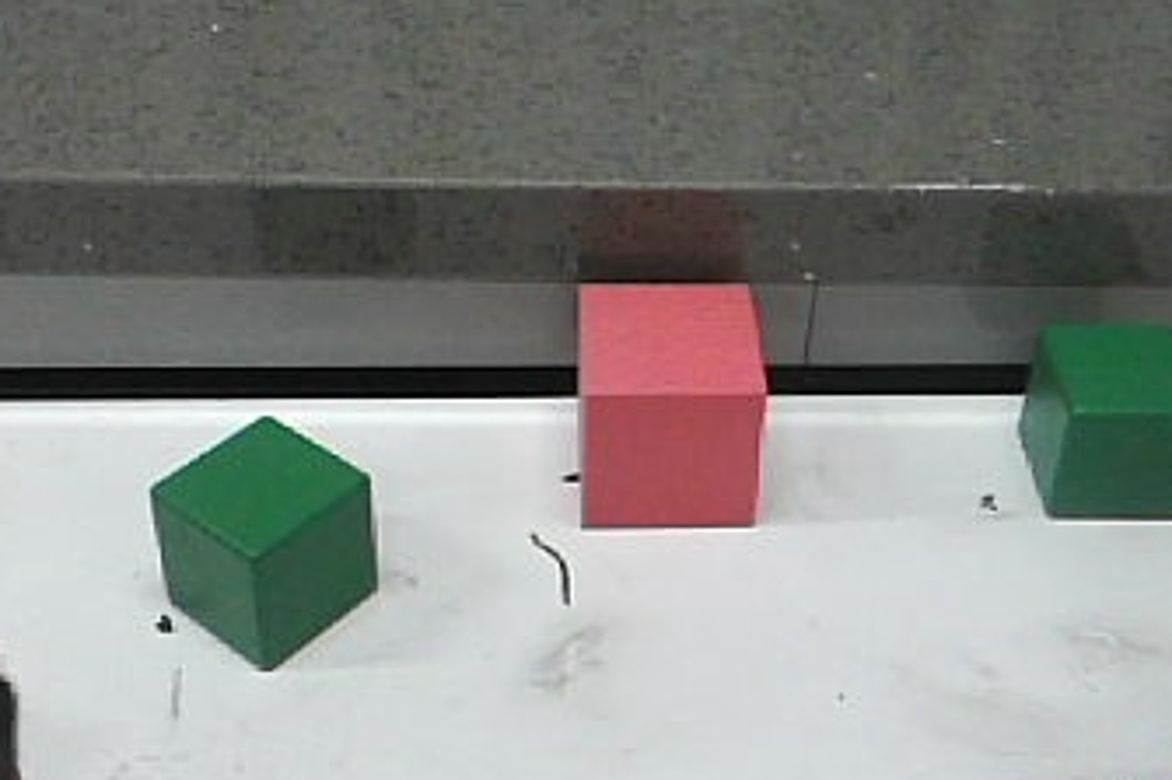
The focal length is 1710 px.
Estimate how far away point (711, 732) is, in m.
0.510
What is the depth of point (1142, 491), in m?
0.585
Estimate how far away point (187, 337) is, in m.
0.618
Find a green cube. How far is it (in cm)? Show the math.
Pixel: (267, 515)
Edge pixels: (176, 604), (355, 470)
Span in pixels = sqrt((355 - 176)**2 + (604 - 470)**2) = 224 px
Real span ~ 7.1 cm
Depth = focal length * real span / span in pixels = 1710 * 7.1 / 224 = 54.2 cm
